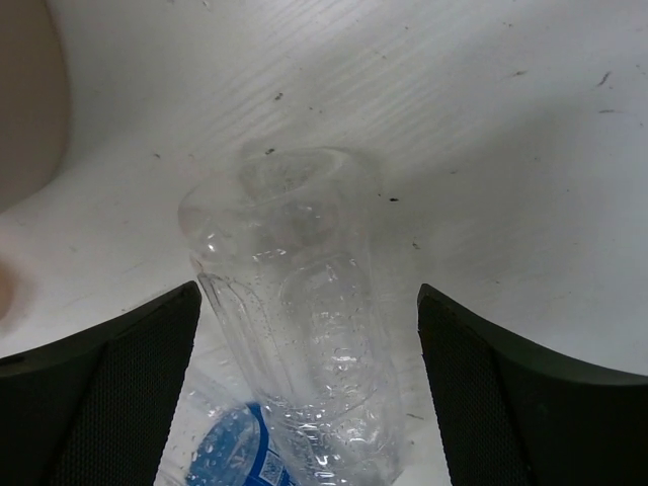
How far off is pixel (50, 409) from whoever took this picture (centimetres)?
~6.8cm.
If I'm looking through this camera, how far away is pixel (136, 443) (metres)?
~0.099m.
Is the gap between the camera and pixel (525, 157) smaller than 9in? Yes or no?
Yes.
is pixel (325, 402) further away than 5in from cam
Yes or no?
Yes.
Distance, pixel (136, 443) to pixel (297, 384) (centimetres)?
~10.3cm.
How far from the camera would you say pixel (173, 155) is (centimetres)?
~17.0cm.
